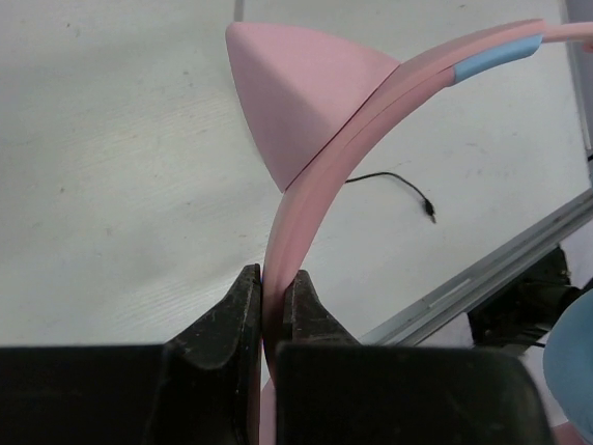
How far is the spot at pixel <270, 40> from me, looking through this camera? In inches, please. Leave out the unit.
4.6

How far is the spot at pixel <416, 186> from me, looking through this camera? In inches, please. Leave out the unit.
18.2

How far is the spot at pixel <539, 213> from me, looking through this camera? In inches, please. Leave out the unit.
22.5

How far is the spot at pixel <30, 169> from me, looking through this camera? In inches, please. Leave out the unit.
11.5

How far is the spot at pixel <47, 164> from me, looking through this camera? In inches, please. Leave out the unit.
11.7

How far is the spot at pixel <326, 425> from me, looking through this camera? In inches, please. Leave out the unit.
1.2

